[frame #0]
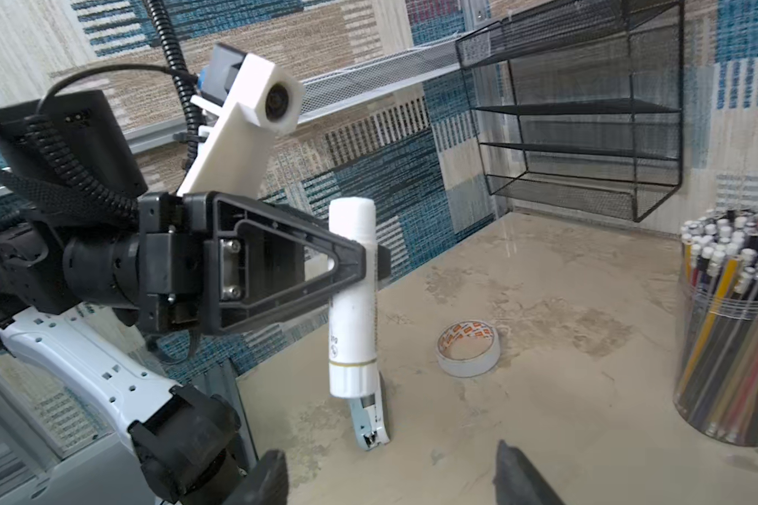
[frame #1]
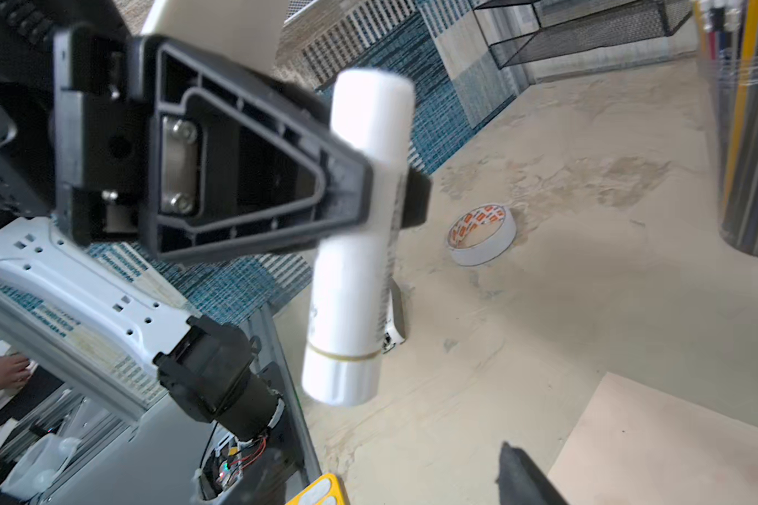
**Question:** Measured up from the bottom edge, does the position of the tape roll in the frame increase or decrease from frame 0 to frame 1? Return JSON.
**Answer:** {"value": "increase"}

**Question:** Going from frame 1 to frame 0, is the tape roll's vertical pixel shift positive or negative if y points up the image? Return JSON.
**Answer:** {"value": "negative"}

